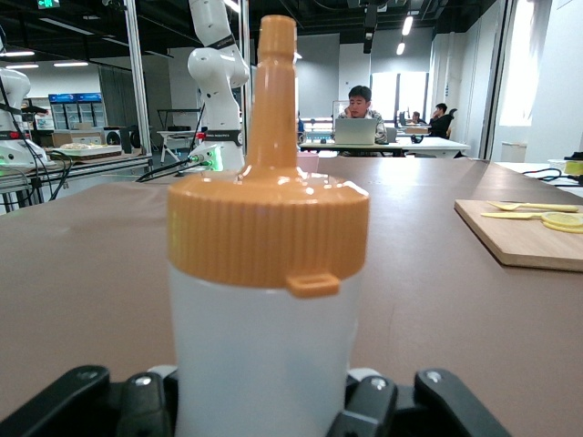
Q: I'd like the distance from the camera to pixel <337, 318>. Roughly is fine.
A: I'd estimate 8 centimetres.
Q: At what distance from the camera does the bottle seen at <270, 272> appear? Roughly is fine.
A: Somewhere near 7 centimetres.
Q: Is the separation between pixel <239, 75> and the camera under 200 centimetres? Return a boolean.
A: true
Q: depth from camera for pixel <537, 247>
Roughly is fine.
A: The camera is 46 centimetres from pixel <537, 247>.
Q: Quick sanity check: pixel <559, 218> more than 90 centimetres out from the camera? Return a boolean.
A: false
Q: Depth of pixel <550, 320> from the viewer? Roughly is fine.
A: It's about 31 centimetres away.
